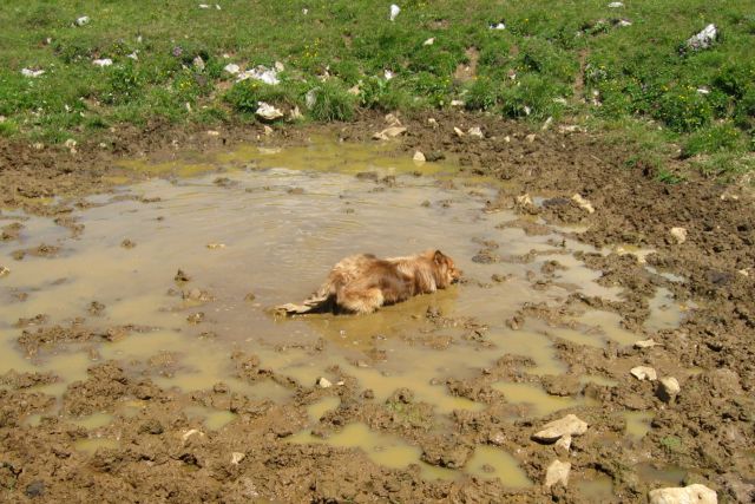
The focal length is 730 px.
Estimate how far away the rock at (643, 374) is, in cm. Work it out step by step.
Edges: (629, 372), (657, 374)
Physical size: about 29.6 cm
Apparent size = sqrt((657 - 629)^2 + (374 - 372)^2) = 28 px
Distance = focal length * physical size / apparent size = 730 * 29.6 / 28 = 771.7 cm
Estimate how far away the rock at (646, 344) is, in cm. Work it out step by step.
Edges: (634, 345), (661, 342)
Physical size: about 31.4 cm
Apparent size = sqrt((661 - 634)^2 + (345 - 342)^2) = 27 px
Distance = focal length * physical size / apparent size = 730 * 31.4 / 27 = 849.0 cm
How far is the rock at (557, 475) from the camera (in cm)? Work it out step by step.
Edges: (556, 459), (556, 486)
Physical size: about 22.9 cm
Apparent size = 486 - 459 = 27 px
Distance = focal length * physical size / apparent size = 730 * 22.9 / 27 = 619.1 cm
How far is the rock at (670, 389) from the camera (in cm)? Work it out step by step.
Edges: (669, 376), (669, 402)
Physical size: about 26.0 cm
Apparent size = 402 - 376 = 26 px
Distance = focal length * physical size / apparent size = 730 * 26.0 / 26 = 730.0 cm
